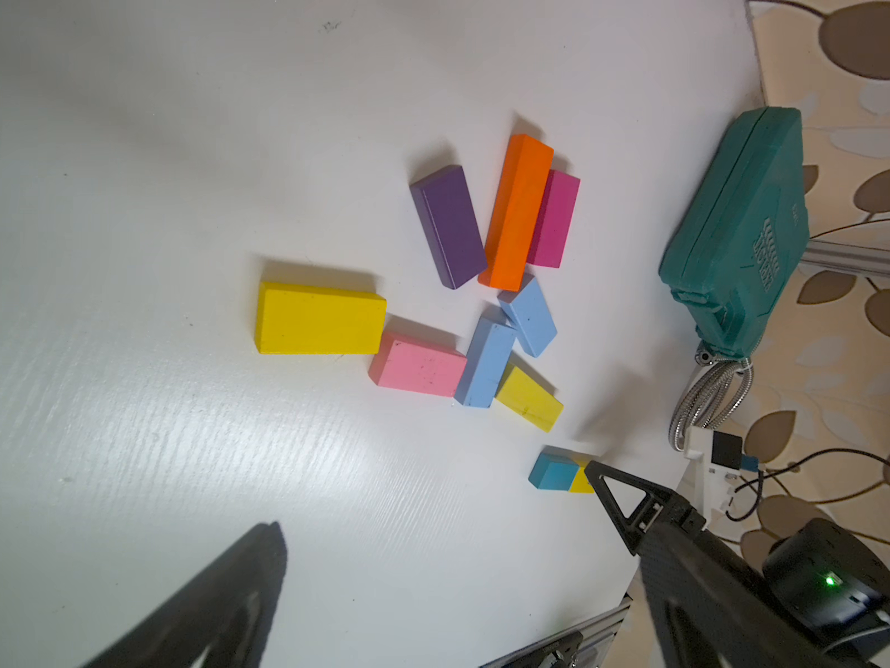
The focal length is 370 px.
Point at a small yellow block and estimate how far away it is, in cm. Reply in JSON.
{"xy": [311, 321], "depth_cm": 18.1}
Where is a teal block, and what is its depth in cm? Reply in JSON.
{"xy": [555, 469], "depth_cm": 36.7}
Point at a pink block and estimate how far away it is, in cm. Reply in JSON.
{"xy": [559, 196], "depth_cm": 25.4}
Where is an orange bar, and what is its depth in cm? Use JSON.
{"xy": [529, 156], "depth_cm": 22.9}
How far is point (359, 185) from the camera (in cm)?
18.8
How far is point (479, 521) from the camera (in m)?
0.34
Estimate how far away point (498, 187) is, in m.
0.24
